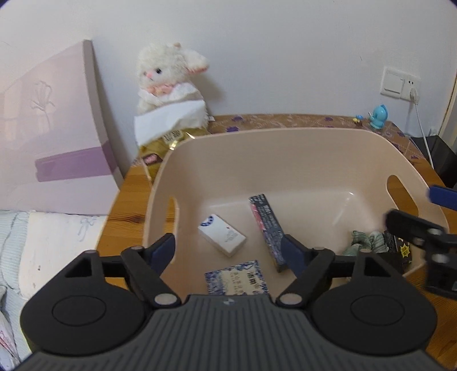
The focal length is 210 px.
To grasp the white box at <222, 235>, the gripper must open about 1.3 inches.
Comparing the white plush lamb at <168, 83> with the beige plastic basin at <286, 137>, the nearer to the camera is the beige plastic basin.
Comparing how far the blue-and-white packet at <237, 278> and the white box at <222, 235> are from the camera, the nearer is the blue-and-white packet.
Checking the long dark box at <267, 225> against the gold snack bag at <163, 145>, the farther from the camera turns out to be the gold snack bag.
